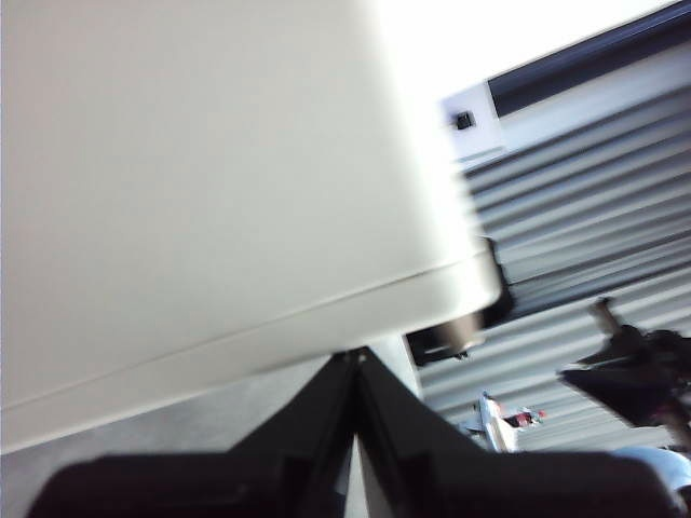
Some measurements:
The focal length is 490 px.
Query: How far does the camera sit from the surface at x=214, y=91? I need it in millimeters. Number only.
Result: 121
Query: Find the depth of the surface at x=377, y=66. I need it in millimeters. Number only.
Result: 118
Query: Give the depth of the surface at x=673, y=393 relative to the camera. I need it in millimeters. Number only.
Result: 414
